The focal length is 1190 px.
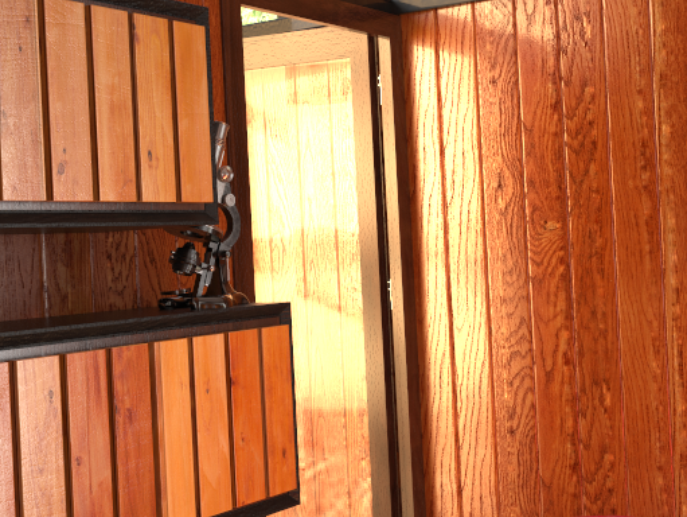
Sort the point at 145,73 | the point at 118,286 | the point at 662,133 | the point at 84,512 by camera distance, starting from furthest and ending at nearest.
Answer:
the point at 662,133 → the point at 118,286 → the point at 145,73 → the point at 84,512

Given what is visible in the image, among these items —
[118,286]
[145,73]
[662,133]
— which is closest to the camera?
[145,73]

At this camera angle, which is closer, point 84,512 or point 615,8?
point 84,512

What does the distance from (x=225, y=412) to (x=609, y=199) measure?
1.25 m

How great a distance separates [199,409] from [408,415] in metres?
1.22

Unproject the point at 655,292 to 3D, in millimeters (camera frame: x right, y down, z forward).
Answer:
(752, 83, 2852)

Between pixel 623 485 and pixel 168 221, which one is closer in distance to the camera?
pixel 168 221

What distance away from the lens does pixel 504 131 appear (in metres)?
3.07

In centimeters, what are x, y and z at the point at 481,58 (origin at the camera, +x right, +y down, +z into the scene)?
(36, -52, 310)

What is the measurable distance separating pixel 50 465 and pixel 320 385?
1.58 metres

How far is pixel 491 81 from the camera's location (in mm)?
3085

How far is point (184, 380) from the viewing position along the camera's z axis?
203 centimetres

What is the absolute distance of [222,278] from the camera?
2.27 metres

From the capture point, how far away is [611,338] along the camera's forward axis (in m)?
2.92

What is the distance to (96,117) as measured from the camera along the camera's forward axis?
1.88m

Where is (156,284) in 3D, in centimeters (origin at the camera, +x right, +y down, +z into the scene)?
(-38, 5, 244)

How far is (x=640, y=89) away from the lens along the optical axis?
9.36 feet

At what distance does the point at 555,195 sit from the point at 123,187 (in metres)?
1.39

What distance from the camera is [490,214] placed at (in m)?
3.10

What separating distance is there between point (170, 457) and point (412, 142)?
1473 mm

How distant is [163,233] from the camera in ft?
8.06

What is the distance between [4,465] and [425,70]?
1822 mm

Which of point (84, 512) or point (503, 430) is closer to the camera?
point (84, 512)
